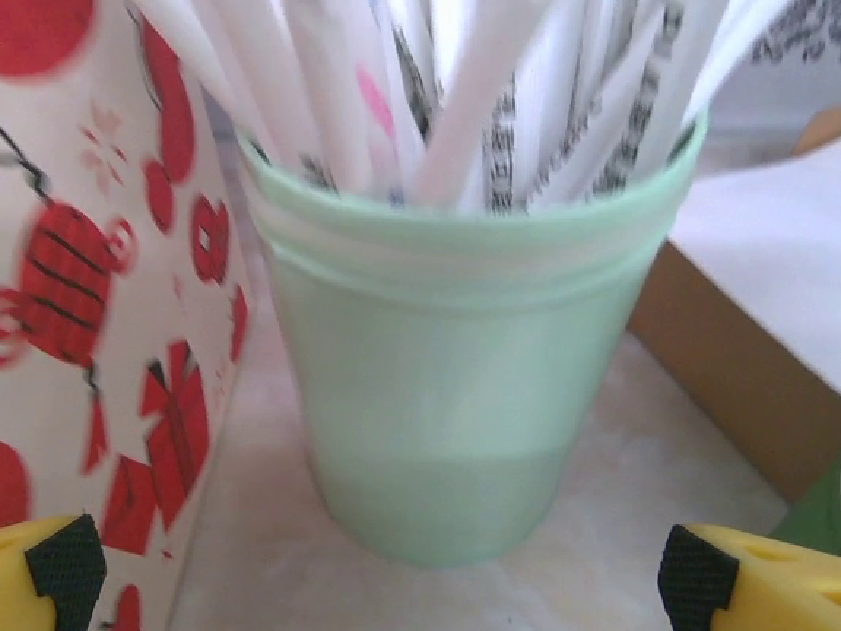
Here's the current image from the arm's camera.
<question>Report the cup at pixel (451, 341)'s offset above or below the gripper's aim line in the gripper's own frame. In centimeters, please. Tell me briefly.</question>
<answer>Move the gripper 2.1 cm up.</answer>
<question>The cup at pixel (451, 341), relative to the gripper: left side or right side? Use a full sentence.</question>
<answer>Relative to my fingers, the cup at pixel (451, 341) is on my right.</answer>
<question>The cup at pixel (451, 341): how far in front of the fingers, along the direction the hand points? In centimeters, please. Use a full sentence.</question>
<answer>Moving straight along its axis, the tool tip reaches the level of the cup at pixel (451, 341) after 3.4 cm.</answer>
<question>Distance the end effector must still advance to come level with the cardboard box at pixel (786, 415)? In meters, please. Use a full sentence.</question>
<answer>The gripper's remaining advance to be level with the cardboard box at pixel (786, 415) is 0.107 m.</answer>
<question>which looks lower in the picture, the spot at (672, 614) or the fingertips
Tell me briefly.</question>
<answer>In the picture, the spot at (672, 614) appears lower than the fingertips.</answer>
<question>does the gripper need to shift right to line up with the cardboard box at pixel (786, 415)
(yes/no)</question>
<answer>yes</answer>
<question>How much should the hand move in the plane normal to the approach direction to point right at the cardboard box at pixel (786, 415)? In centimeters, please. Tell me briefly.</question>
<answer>Shift 14.9 cm right and 4.5 cm down.</answer>
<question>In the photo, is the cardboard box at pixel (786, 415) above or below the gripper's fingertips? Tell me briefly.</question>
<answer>In the photo, the cardboard box at pixel (786, 415) is above the gripper's fingertips.</answer>
